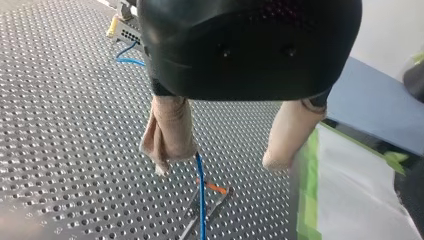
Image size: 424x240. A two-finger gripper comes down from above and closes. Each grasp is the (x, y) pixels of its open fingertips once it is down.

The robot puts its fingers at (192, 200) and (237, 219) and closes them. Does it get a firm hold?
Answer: Yes

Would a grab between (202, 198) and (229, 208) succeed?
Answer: Yes

